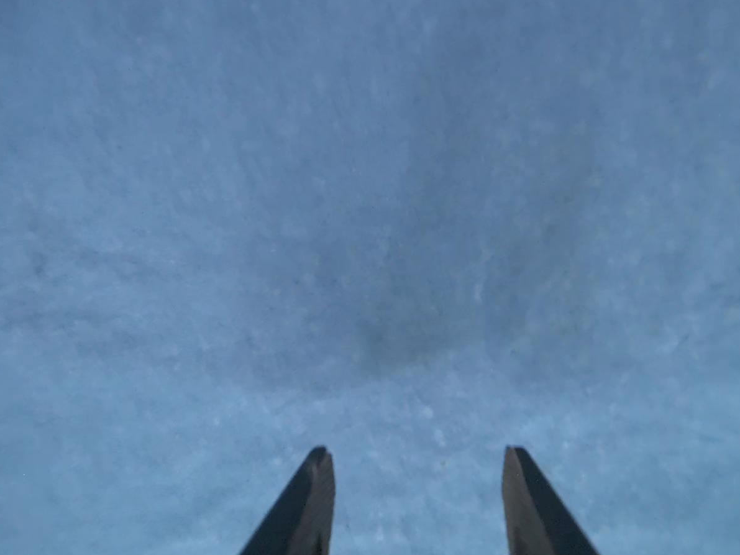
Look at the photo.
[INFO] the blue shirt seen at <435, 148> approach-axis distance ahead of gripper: 0.034m
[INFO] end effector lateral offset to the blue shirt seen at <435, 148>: 0.001m to the right
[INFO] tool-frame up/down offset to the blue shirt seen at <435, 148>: 0.060m up
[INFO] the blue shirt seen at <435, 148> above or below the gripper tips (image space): above
